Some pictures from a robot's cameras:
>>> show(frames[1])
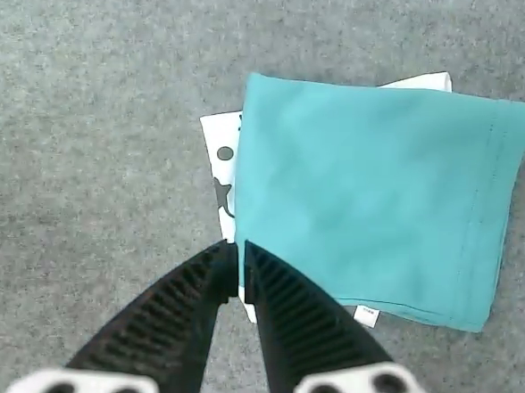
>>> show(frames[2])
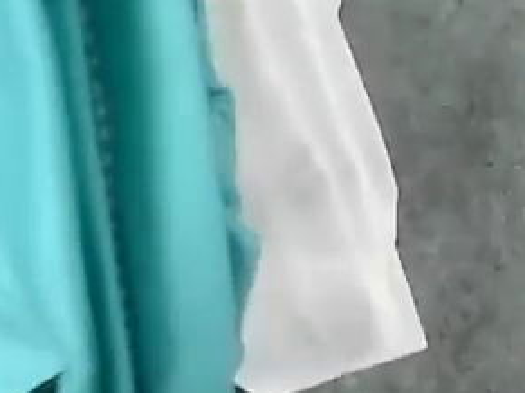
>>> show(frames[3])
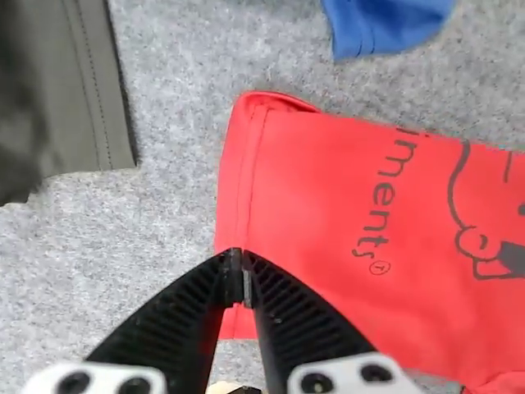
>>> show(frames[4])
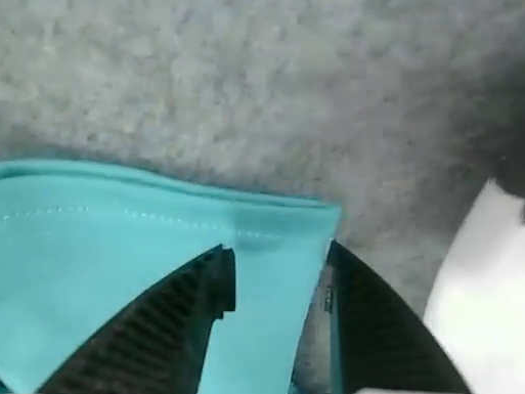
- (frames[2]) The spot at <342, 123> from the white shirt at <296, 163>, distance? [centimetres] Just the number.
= 1.3
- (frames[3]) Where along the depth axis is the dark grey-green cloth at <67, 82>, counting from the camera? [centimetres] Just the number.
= 17.0
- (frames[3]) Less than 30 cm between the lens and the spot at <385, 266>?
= Yes
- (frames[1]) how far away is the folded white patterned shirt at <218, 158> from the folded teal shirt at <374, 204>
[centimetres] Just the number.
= 10.7
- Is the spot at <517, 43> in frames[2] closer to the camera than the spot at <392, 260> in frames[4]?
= No
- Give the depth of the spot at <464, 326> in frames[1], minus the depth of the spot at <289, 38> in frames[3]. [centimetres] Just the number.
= 7.0
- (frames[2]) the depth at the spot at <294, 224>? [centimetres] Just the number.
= 16.6
